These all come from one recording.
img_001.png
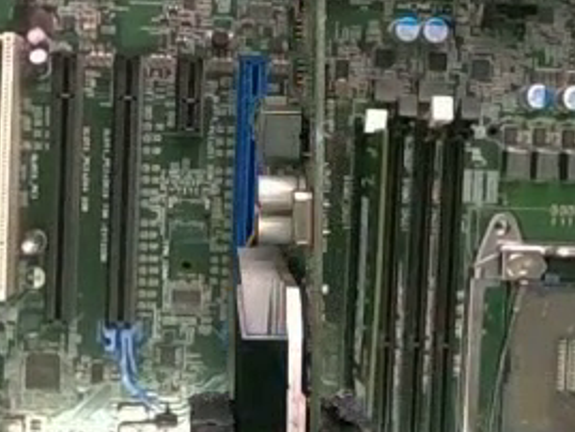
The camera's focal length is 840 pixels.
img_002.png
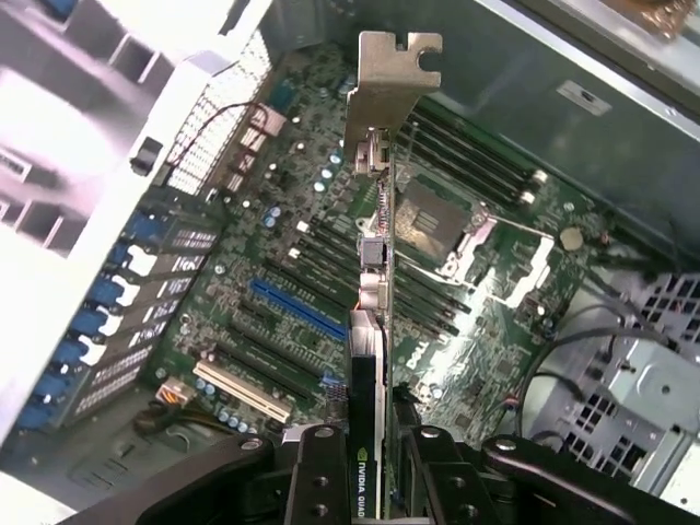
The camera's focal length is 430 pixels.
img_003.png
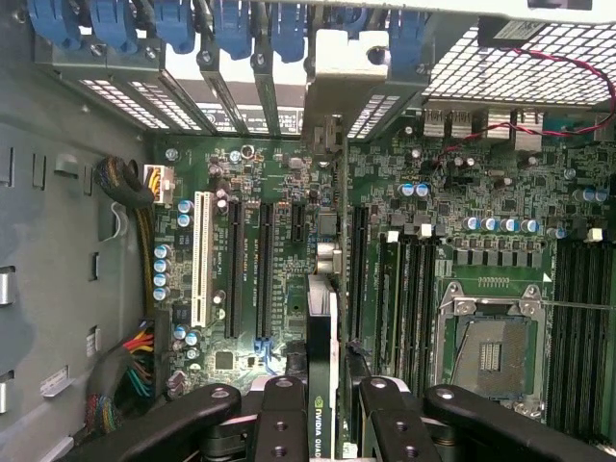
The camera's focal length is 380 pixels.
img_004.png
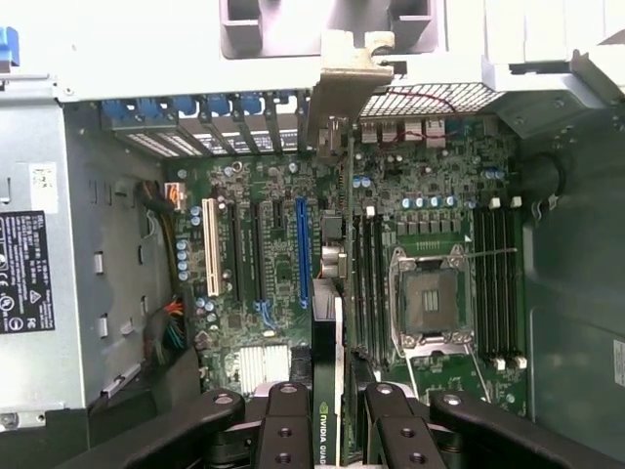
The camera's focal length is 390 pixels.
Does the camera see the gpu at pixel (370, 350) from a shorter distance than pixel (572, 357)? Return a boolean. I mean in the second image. True
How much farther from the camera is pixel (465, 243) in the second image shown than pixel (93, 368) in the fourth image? 5.6 inches.
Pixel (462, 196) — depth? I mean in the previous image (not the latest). Around 10.1 inches.
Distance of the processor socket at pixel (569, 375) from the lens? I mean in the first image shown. Around 11.8 inches.
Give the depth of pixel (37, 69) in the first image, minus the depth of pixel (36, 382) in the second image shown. 2.4 inches.
